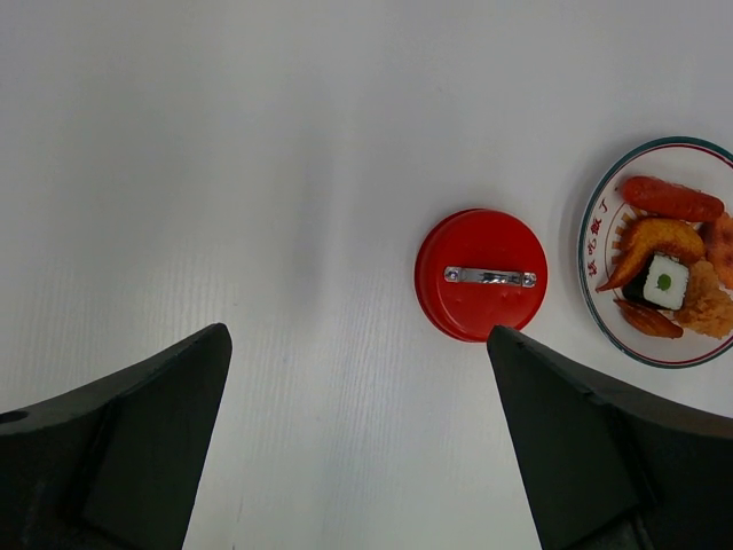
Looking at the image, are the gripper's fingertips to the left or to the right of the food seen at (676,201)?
Left.
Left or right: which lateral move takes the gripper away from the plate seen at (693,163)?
Left.
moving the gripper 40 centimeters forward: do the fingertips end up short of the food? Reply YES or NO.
NO.
